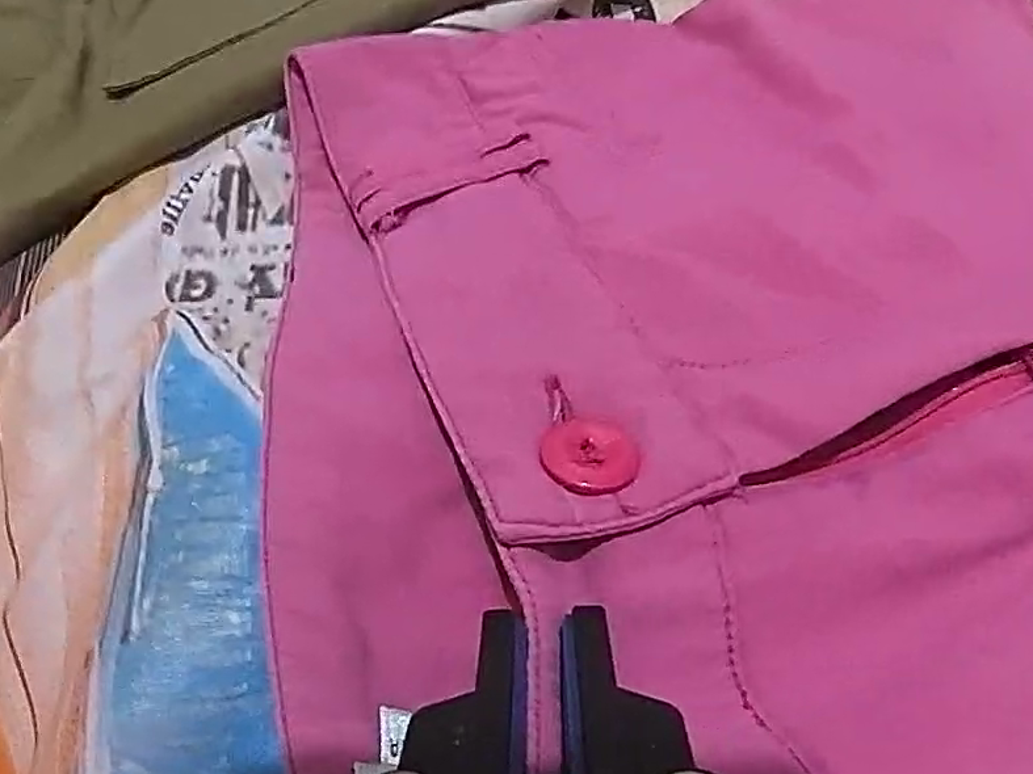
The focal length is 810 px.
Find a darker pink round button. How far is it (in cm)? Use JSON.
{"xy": [588, 458], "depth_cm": 13.3}
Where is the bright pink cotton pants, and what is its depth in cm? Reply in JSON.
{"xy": [868, 324], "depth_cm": 16.0}
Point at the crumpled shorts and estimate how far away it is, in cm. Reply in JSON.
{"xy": [225, 22], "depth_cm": 23.8}
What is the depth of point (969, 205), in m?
0.198
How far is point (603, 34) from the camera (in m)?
0.236
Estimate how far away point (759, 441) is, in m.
0.139
